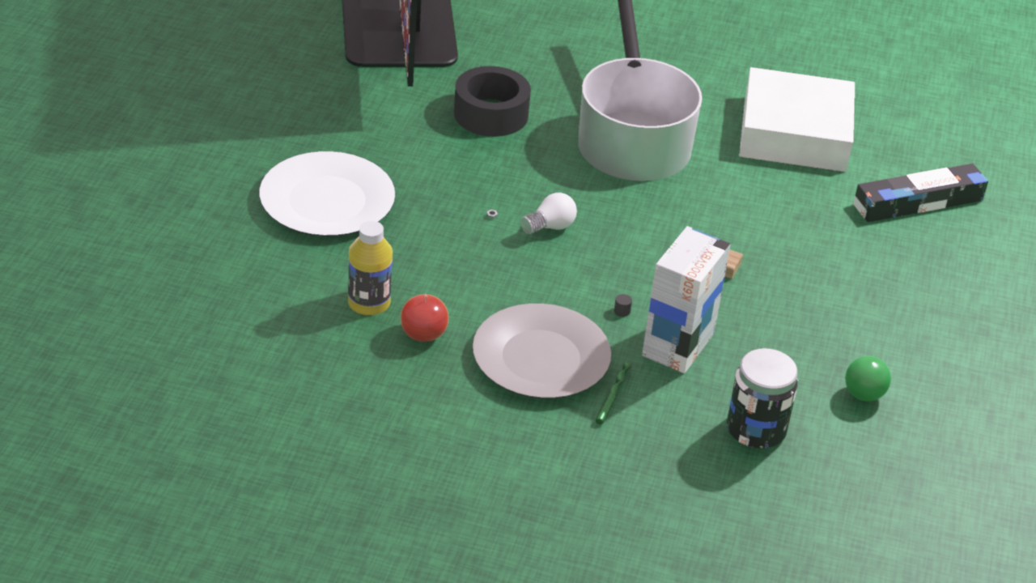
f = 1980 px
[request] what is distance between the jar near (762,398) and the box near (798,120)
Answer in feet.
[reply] roughly 2 feet
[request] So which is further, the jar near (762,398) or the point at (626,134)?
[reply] the point at (626,134)
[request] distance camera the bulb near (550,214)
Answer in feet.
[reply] roughly 9 feet
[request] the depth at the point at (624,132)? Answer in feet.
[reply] roughly 9 feet
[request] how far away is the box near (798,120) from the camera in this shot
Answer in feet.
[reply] roughly 9 feet
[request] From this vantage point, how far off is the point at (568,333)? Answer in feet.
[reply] roughly 8 feet
